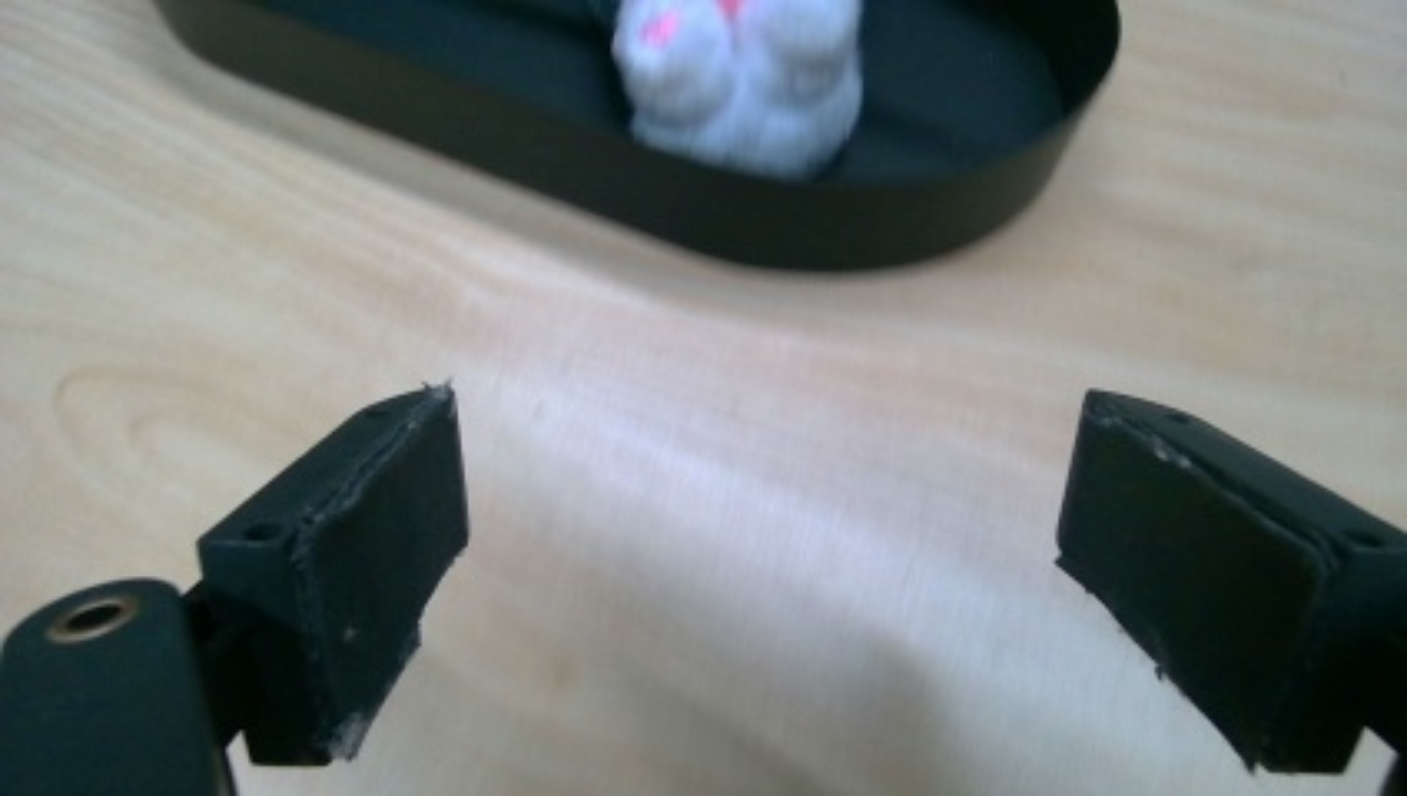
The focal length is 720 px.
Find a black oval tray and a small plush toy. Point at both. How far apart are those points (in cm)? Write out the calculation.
Black oval tray: at (306, 44), depth ≈ 17.9 cm
Small plush toy: at (741, 67), depth ≈ 16.4 cm
Gap across the image ≈ 10.9 cm
Depth gap = 17.9 - 16.4 = 1.5 cm
Straight-line distance = √(gap across the image² + depth gap²) = √(10.9² + 1.5²) = 11.0 cm
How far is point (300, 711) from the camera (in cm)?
6.4
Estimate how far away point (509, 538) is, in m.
0.134
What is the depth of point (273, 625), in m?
0.062
